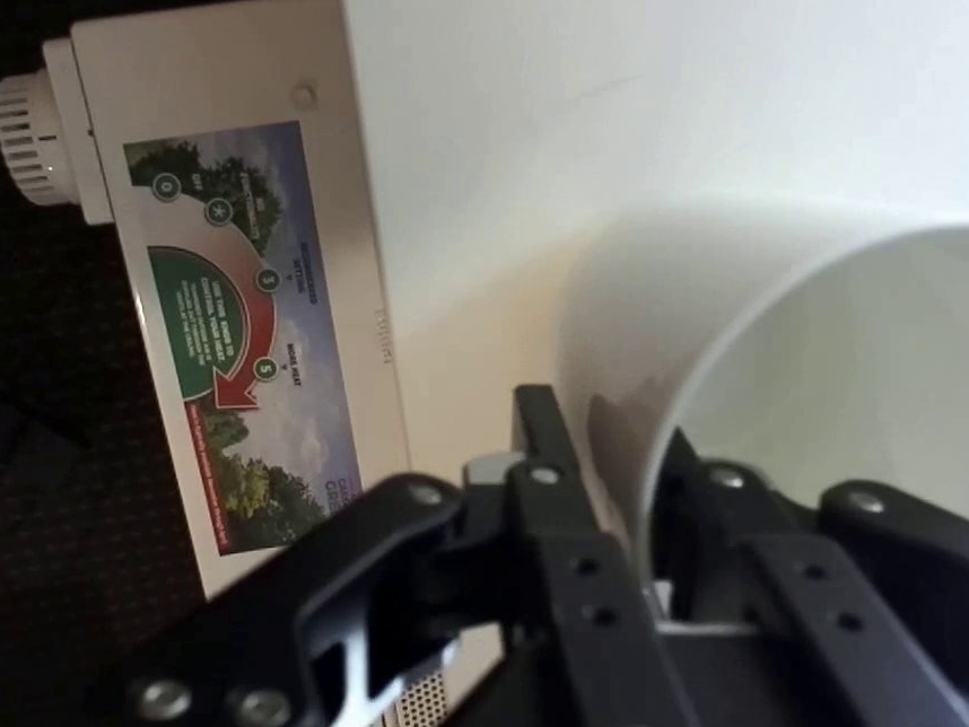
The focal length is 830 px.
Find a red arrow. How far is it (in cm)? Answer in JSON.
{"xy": [234, 256], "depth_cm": 37.4}
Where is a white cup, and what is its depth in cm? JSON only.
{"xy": [922, 352], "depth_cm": 18.6}
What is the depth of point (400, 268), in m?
0.208
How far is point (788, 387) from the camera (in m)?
0.214
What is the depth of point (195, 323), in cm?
38.1
